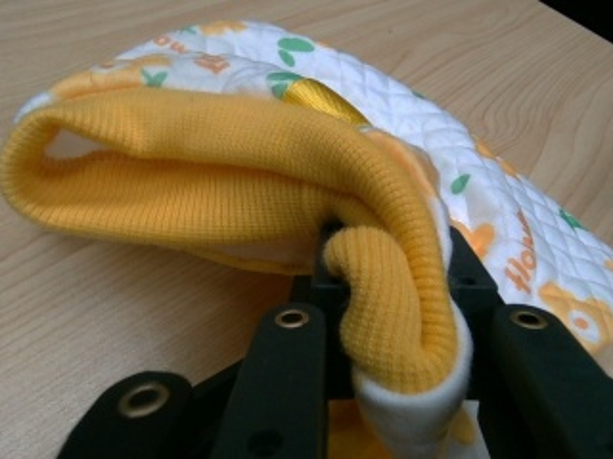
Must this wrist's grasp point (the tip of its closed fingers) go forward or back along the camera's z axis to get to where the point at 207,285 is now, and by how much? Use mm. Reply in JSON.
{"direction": "forward", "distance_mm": 51}

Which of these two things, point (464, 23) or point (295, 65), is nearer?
point (295, 65)

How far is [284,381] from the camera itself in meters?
0.058

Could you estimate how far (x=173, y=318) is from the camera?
0.155 meters

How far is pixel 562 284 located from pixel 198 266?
5.18 inches

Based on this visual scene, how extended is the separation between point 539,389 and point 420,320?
2.2 centimetres

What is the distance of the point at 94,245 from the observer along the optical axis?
0.556 ft

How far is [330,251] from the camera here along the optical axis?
8.2 cm

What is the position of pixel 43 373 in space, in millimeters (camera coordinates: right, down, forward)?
(-84, 47, 142)

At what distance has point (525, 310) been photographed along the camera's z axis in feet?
0.234

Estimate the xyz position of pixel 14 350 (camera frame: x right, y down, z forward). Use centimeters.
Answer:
(-9.5, 4.0, 14.5)

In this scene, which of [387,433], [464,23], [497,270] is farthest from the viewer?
[464,23]

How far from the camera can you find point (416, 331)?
0.226 feet

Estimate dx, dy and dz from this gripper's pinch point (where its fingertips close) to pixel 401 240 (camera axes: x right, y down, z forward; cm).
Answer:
(-0.2, -0.6, -3.4)

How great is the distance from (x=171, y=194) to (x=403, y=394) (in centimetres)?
6.7

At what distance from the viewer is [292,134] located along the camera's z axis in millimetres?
87

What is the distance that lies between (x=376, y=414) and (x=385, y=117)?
0.126 metres

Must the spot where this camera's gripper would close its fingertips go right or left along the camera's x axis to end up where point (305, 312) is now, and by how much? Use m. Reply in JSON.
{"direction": "left", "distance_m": 0.020}

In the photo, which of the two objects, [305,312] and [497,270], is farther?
[497,270]

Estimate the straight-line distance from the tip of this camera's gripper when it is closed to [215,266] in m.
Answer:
0.079

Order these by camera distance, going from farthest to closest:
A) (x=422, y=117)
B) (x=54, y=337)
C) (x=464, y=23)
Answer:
(x=464, y=23)
(x=422, y=117)
(x=54, y=337)

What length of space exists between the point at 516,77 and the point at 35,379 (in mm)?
299

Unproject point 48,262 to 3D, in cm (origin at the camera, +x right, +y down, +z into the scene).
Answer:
(-9.6, 1.3, 16.4)

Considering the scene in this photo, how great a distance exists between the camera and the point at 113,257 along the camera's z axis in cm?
16.7

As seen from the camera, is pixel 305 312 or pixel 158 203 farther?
pixel 158 203

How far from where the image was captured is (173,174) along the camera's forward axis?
0.100 meters
